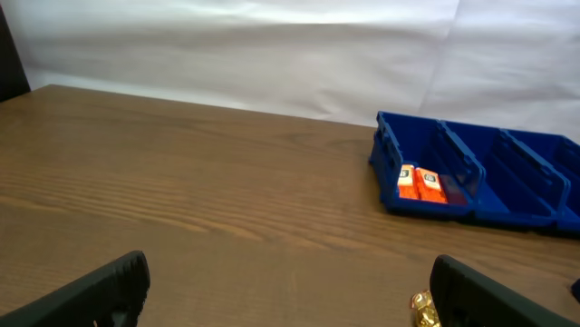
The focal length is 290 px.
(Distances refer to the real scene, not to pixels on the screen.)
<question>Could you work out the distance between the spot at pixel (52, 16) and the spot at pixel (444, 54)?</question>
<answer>about 753 mm</answer>
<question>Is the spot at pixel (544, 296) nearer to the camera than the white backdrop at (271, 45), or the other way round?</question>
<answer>the spot at pixel (544, 296)</answer>
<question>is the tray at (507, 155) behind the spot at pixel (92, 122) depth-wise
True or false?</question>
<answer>false</answer>
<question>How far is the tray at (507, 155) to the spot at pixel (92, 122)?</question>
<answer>about 676 mm</answer>
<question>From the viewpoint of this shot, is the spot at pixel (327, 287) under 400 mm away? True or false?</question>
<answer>true</answer>
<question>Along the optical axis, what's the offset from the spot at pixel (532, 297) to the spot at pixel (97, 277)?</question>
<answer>about -220 mm</answer>
